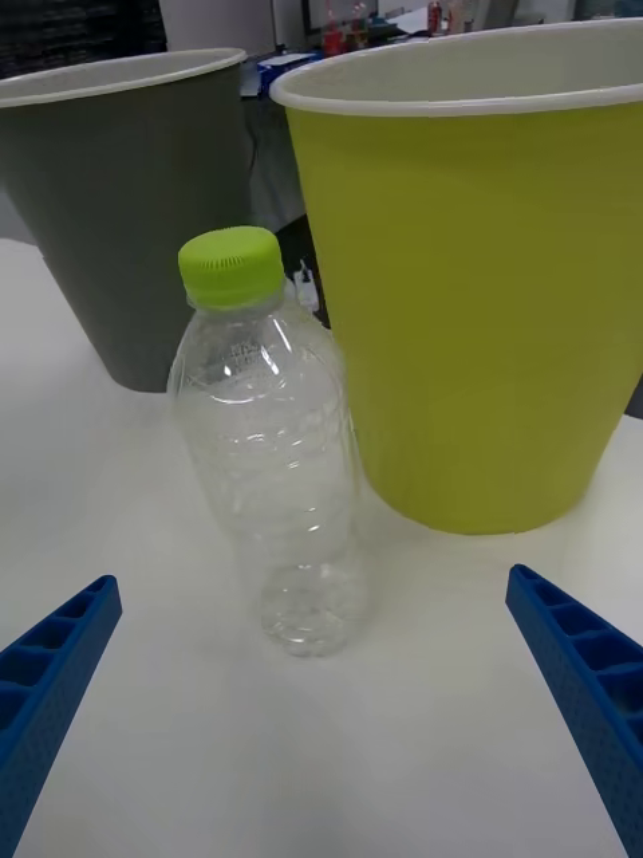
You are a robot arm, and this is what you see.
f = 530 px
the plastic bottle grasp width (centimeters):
5.8
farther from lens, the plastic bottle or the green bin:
green bin
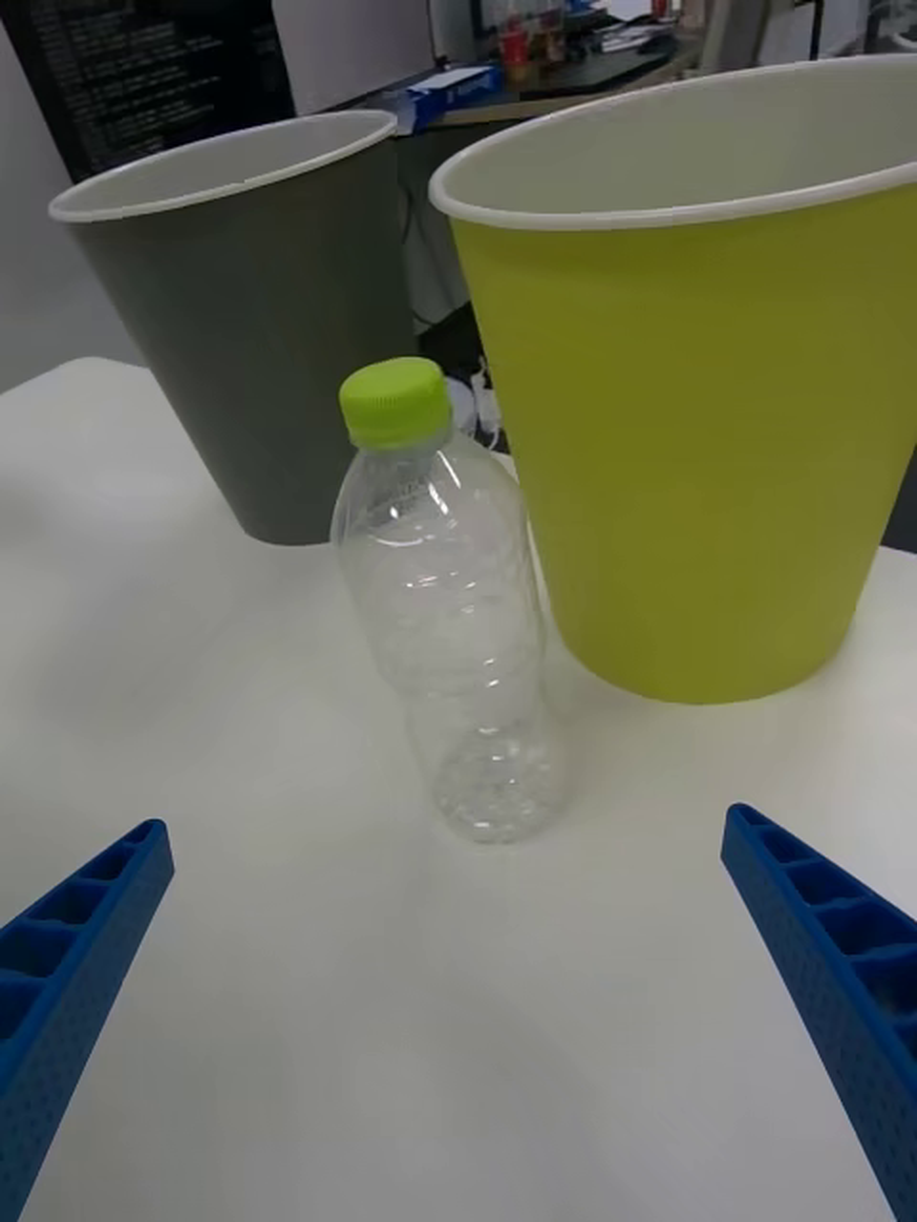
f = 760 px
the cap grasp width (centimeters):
3.1
